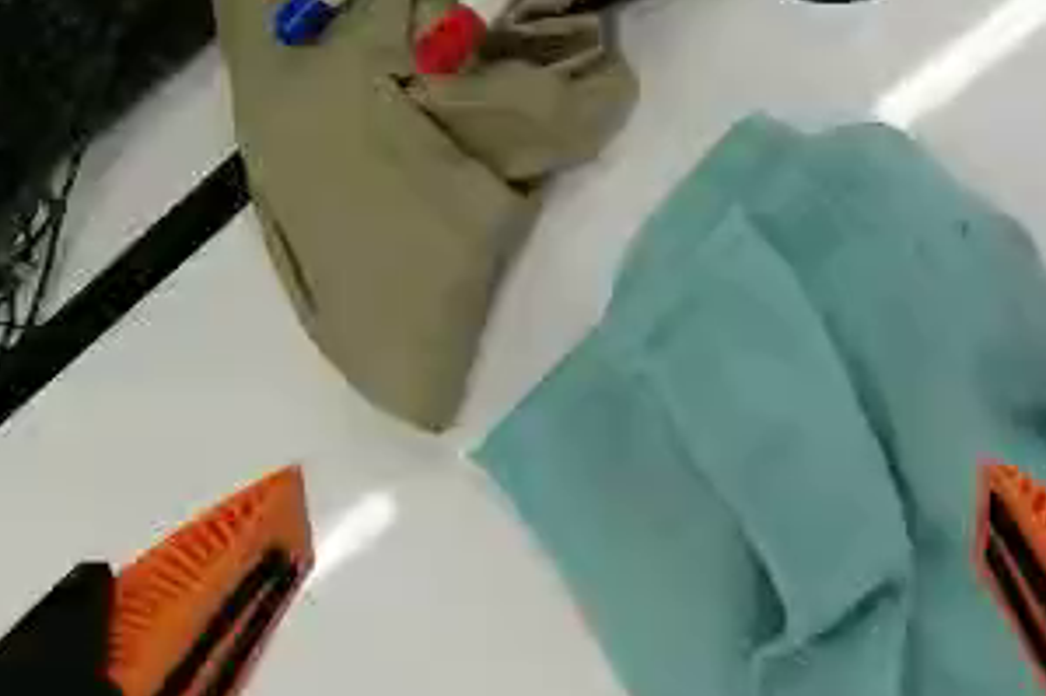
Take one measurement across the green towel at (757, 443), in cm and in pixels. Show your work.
Physical size ≈ 18.5 cm
Edges: (602, 315), (1028, 668)
Size in the image = √((1028 - 602)² + (668 - 315)²) = 553 px
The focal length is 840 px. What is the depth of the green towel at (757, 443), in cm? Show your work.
Depth = focal length × physical size / size in the image = 840 × 18.5 / 553 = 28.1 cm
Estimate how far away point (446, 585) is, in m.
0.350
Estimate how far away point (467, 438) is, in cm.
36.2
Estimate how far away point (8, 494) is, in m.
0.436
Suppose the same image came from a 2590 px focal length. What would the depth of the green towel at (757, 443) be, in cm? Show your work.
Depth = focal length × physical size / size in the image = 2590 × 18.5 / 553 = 86.6 cm
